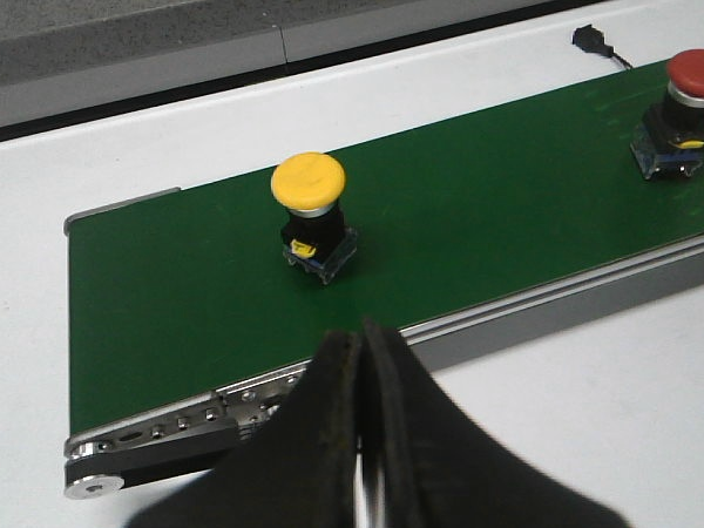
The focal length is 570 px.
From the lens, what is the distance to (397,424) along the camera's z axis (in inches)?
3.19

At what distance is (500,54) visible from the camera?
0.552 metres

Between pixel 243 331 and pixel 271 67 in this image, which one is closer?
pixel 243 331

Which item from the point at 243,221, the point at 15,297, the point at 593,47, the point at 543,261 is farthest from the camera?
the point at 593,47

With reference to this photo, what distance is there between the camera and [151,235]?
0.373 m

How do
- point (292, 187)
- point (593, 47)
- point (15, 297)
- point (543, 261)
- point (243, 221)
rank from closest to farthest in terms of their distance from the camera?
point (292, 187)
point (543, 261)
point (243, 221)
point (15, 297)
point (593, 47)

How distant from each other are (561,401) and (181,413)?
8.83 inches

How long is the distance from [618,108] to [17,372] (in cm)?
45.3

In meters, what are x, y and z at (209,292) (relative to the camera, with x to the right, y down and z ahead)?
(-0.085, 0.017, 0.345)

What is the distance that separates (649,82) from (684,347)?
0.189m

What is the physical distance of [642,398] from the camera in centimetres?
35.6

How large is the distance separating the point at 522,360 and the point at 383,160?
6.37 inches

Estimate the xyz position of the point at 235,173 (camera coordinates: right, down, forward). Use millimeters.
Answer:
(-100, -78, 492)

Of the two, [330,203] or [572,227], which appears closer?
[330,203]

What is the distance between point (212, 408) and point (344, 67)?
0.373m

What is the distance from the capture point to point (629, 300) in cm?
38.8

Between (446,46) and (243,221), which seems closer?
(243,221)

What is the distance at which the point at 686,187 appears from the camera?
1.172 ft

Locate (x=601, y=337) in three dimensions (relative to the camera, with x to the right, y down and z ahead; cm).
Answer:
(16.3, 4.8, 38.0)

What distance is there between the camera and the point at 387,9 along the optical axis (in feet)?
1.760

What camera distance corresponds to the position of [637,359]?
370 mm

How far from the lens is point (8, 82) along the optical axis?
495 millimetres

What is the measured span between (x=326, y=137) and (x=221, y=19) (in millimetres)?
137
